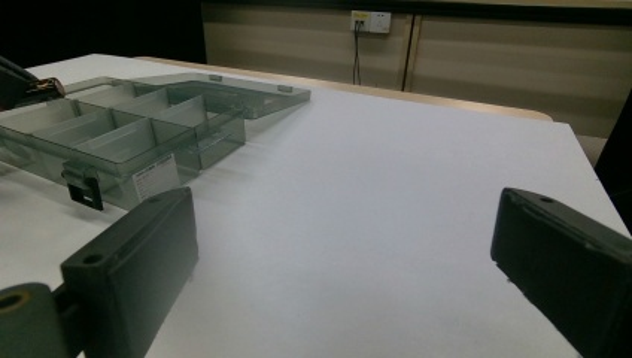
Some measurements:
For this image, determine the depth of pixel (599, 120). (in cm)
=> That's 133.9 cm.
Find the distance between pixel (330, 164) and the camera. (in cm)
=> Estimated at 28.0 cm.
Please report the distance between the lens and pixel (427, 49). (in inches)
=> Its depth is about 56.0 in.
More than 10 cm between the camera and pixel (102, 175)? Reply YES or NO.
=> YES.
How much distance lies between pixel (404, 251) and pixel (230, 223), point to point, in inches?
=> The distance is about 4.4 in.
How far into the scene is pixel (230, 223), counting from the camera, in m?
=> Roughly 0.215 m from the viewpoint.
